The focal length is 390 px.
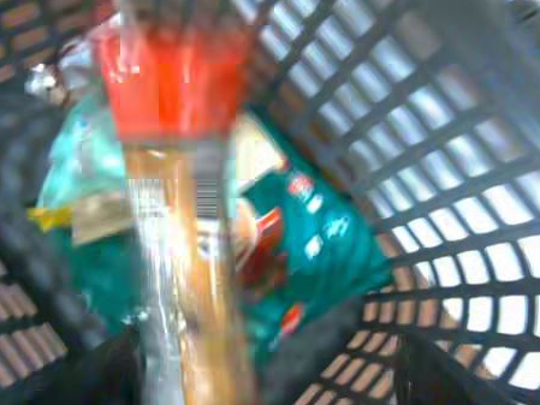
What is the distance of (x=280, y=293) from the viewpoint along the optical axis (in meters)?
0.289

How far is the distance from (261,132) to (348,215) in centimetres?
9.4

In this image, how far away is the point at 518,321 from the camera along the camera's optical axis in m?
0.230

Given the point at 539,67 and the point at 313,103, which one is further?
the point at 313,103

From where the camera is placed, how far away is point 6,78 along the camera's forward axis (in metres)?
0.322

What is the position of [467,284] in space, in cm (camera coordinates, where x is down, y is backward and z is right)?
(5.7, -27.1, 13.8)

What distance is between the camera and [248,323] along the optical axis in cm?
27.9

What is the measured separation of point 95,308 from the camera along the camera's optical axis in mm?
261

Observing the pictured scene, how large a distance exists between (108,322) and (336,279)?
0.170m

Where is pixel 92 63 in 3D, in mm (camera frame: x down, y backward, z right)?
(-117, -326, -149)

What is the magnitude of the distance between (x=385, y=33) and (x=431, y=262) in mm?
170

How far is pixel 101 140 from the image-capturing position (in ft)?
0.797

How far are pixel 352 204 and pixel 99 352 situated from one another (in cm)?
26.3

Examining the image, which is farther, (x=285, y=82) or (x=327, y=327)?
(x=327, y=327)

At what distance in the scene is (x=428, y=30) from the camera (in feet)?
0.668

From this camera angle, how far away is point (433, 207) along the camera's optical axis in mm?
269

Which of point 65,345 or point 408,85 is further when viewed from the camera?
point 65,345
